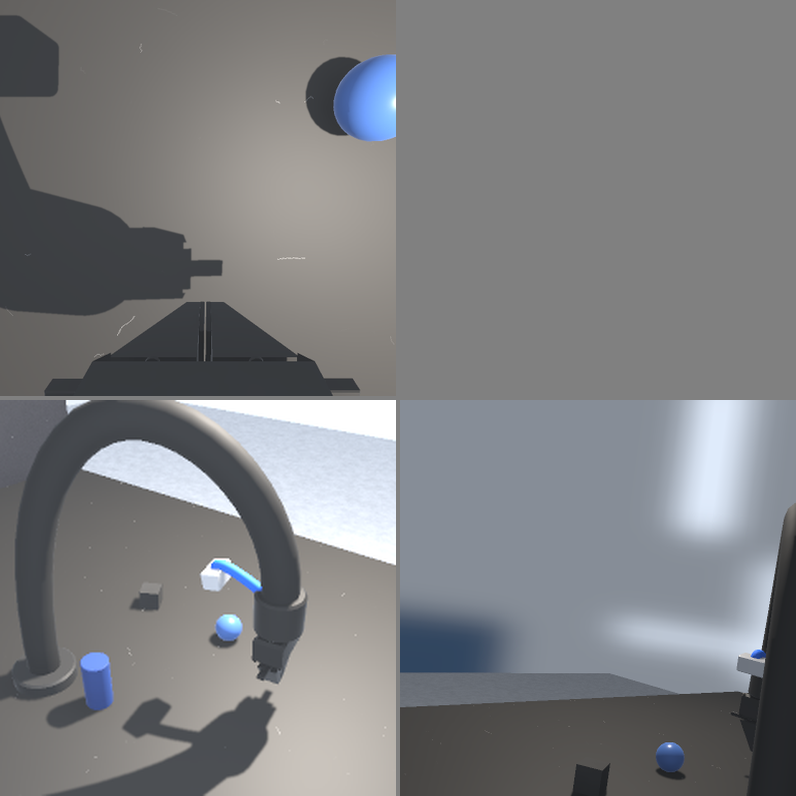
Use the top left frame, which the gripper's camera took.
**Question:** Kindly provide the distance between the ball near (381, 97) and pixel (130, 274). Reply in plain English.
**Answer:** The 3D distance between the ball near (381, 97) and pixel (130, 274) comes to 169 mm.

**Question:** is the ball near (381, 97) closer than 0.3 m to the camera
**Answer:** yes

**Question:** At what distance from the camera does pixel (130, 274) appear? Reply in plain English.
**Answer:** Pixel (130, 274) appears at a camera distance of 177 mm.

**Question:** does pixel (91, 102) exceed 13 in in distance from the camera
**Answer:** no

